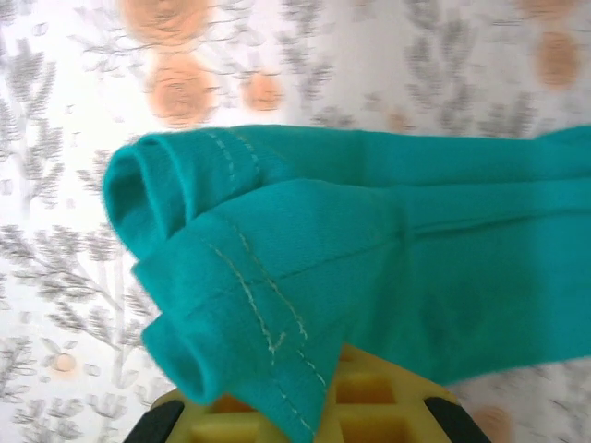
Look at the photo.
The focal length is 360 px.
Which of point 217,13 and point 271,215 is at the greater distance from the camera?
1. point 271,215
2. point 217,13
2. point 217,13
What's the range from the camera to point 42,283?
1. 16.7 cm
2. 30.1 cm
1. 16.7 cm
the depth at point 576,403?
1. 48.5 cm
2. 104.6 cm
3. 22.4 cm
3. 22.4 cm
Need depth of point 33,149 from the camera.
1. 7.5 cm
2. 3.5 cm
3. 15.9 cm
3. 15.9 cm
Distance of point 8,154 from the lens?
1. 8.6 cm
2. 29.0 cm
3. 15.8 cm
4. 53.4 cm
3. 15.8 cm
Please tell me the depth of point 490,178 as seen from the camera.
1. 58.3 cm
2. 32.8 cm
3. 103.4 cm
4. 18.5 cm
4. 18.5 cm
